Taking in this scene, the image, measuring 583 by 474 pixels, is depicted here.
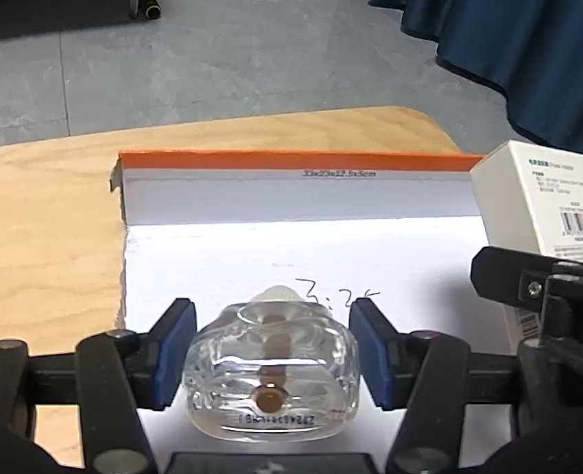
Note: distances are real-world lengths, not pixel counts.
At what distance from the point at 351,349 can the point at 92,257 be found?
0.165 meters

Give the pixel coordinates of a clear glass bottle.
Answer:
(272, 378)

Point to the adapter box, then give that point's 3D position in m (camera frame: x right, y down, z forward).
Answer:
(546, 206), at (0.093, -0.010, 0.169)

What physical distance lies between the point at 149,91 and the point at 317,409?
979mm

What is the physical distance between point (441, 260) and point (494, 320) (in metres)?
0.046

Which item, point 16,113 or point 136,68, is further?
point 136,68

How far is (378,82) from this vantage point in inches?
46.50

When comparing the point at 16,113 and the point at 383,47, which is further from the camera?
the point at 383,47

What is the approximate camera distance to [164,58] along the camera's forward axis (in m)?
1.084

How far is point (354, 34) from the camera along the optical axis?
4.362ft

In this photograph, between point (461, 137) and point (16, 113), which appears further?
point (461, 137)

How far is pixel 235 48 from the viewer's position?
45.87 inches

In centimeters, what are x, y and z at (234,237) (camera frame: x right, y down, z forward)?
(-3.0, 0.0, 26.8)

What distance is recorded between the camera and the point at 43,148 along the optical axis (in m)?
0.292

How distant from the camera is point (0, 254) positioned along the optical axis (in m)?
0.237

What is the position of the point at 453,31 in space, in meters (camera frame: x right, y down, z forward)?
(0.433, -0.535, 1.232)

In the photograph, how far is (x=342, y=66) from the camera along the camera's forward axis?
3.926 feet

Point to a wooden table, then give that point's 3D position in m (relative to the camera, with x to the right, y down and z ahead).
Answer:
(36, 206), at (-0.143, -0.015, 0.261)

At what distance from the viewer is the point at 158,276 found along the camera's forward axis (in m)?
0.246

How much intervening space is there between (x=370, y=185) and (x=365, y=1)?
144.6 cm
